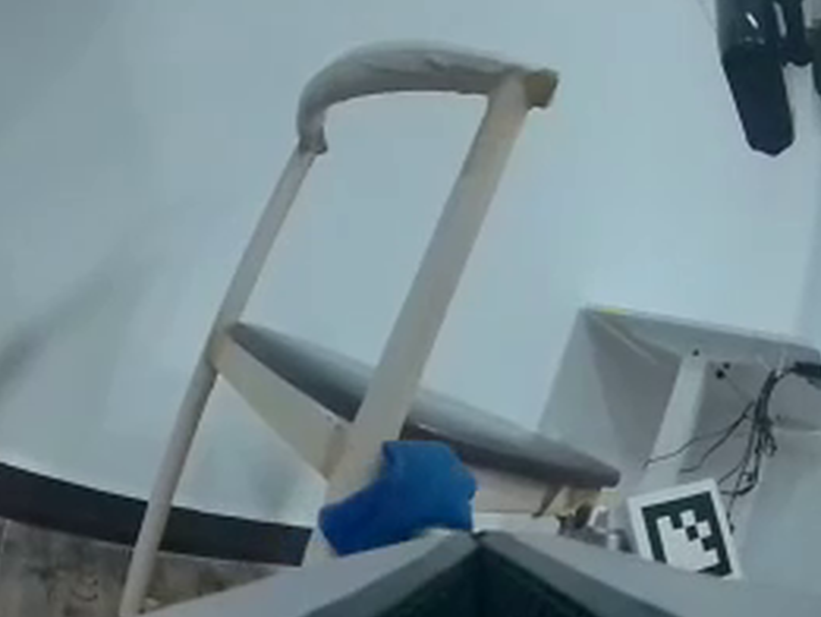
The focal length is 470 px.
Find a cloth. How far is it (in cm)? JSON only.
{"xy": [397, 505], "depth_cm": 25.3}
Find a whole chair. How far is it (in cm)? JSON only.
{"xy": [445, 288], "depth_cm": 29.4}
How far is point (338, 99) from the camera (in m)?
0.403
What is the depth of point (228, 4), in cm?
63.9
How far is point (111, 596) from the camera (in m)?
0.508
